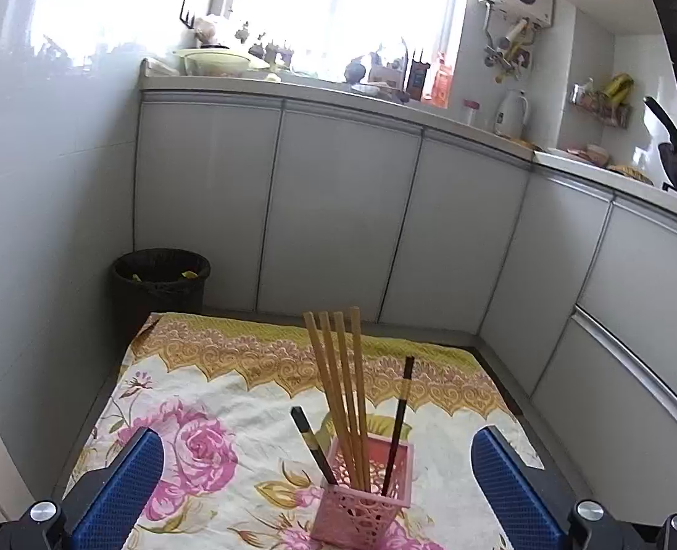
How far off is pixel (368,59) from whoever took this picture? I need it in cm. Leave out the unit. 145.8
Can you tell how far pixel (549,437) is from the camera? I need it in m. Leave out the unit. 0.883
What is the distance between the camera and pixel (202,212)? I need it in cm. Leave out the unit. 103.2
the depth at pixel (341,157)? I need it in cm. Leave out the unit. 103.8
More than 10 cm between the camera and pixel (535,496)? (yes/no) no
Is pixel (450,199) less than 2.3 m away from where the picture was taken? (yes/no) yes
